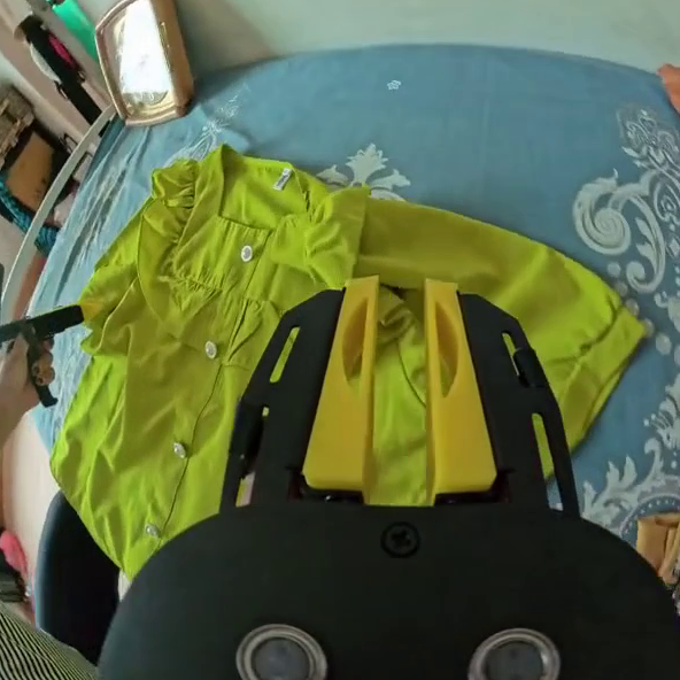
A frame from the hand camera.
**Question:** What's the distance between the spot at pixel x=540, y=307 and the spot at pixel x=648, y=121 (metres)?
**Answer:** 0.322 m

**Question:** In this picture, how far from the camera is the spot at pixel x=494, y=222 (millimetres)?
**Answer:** 281 mm

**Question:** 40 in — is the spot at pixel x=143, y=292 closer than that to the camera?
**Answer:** yep

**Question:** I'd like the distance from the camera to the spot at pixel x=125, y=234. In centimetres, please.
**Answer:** 52.7 cm

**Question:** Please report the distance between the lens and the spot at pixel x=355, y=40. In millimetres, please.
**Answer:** 429 mm

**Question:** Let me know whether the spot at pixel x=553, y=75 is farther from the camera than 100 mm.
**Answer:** yep

